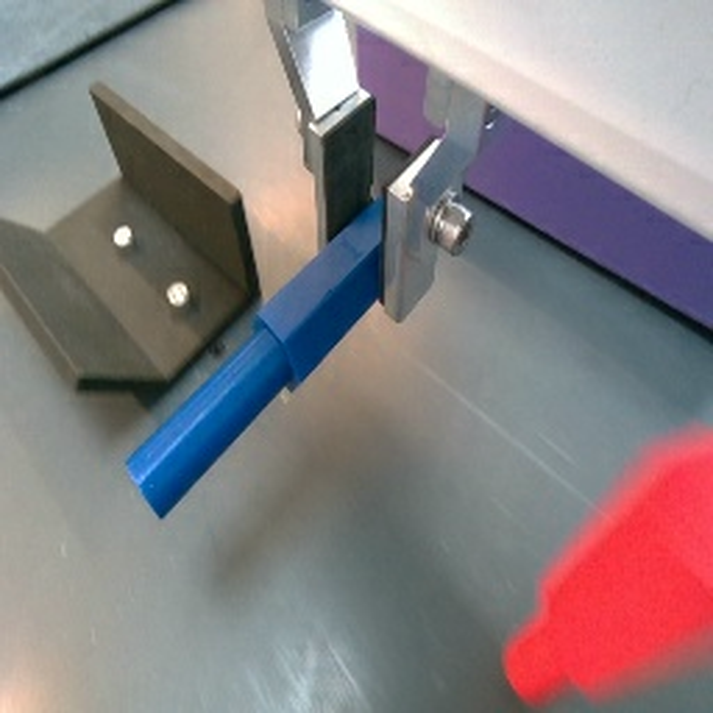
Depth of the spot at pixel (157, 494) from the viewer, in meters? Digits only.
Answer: 0.116
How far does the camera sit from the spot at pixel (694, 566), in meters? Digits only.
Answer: 0.062
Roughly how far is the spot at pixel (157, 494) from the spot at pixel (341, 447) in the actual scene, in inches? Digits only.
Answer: 3.2
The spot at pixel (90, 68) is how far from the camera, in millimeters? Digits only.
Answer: 344
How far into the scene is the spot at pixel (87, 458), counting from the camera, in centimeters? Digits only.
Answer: 18.5
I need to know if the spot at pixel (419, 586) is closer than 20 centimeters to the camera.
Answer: yes
